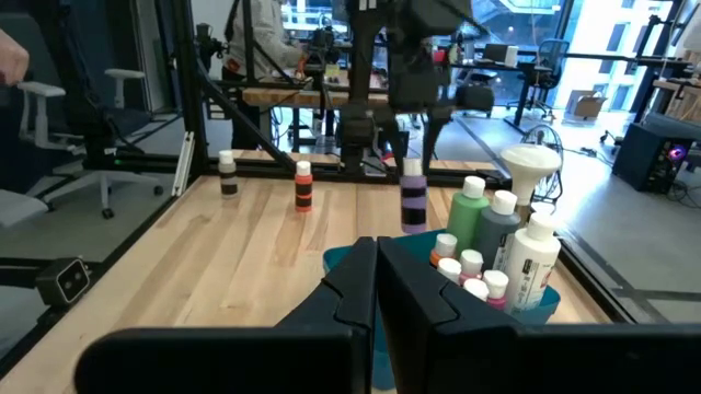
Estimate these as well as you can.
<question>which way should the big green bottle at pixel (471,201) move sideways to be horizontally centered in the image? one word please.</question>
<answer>left</answer>
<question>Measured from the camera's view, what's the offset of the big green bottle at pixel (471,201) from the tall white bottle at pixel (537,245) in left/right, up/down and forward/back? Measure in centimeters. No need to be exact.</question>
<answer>left by 4, up by 5, forward by 9</answer>
